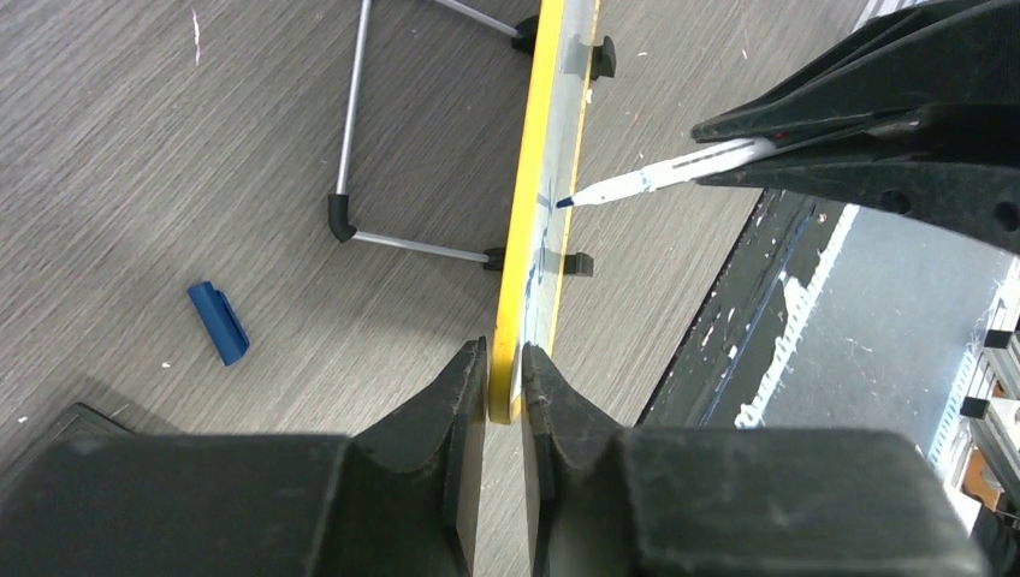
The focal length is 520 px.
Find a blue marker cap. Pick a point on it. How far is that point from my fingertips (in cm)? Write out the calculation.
Where the fingertips would meet: at (500, 354), depth ≈ 14.9 cm
Blue marker cap: at (224, 329), depth ≈ 25.3 cm
Forward = object depth - fingertip depth = 25.3 - 14.9 = 10.4 cm
Right of the fingertips ≈ -13.7 cm
Down from the fingertips ≈ 0.1 cm
Straight-line distance = sqrt(forward^2 + right^2 + down^2) = sqrt(10.4^2 + (-13.7)^2 + 0.1^2) = 17.2 cm
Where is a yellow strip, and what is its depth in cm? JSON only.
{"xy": [504, 408], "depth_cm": 13.5}
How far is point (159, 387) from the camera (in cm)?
24.8
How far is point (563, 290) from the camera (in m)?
0.37
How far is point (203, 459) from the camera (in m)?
0.03
